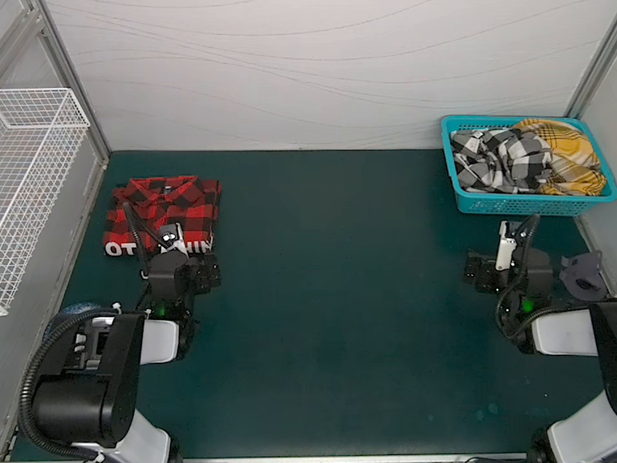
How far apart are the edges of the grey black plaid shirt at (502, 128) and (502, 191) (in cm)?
15.6
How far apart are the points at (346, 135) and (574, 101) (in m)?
0.565
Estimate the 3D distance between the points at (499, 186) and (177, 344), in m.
0.777
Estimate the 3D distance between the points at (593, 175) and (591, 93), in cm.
21.0
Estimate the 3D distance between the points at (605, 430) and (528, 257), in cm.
27.3
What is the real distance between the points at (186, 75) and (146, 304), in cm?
56.5
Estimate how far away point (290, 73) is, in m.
1.099
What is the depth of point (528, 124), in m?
1.161
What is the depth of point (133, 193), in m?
1.091
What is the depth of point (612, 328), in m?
0.504
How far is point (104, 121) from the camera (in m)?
1.206
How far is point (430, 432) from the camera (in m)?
0.823
